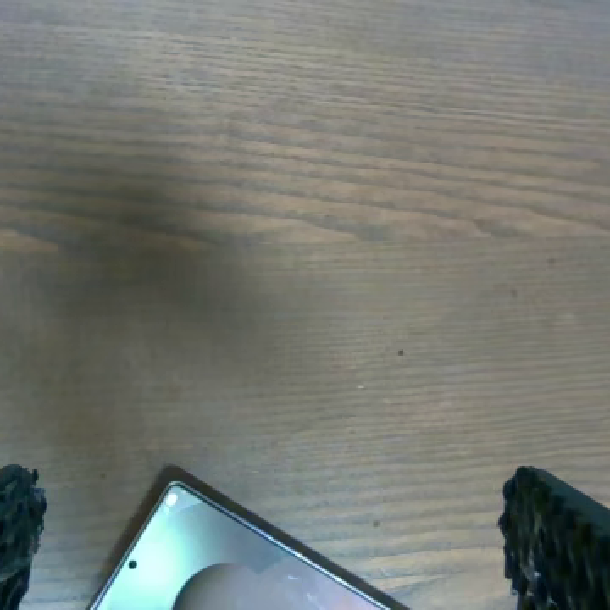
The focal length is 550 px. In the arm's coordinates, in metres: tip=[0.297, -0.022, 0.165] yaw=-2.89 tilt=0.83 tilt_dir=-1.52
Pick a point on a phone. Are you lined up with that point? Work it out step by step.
Phone: pixel (212, 560)
Where the gripper would land if lowered straight down: (194, 503)
Offset right in the picture ~ 0.010 m
Offset up in the picture ~ -0.023 m
Picture right, in the arm's axes = (cos(yaw), sin(yaw)) = (cos(-2.89), sin(-2.89)) = (-0.969, -0.249)
Picture up, in the arm's axes = (-sin(yaw), cos(yaw)) = (0.249, -0.969)
Move = offset right * picture right + offset up * picture up = 0.010 * (-0.969, -0.249) + (-0.023) * (0.249, -0.969) = (-0.015, 0.020) m
Goal = tip + move = (0.297, -0.022) + (-0.015, 0.020) = (0.282, -0.002) m
Length of the move = sqrt((-0.015)**2 + 0.020**2) = 0.025 m
Lined up (within 0.02 m)? 0.025 >= 0.02, so no
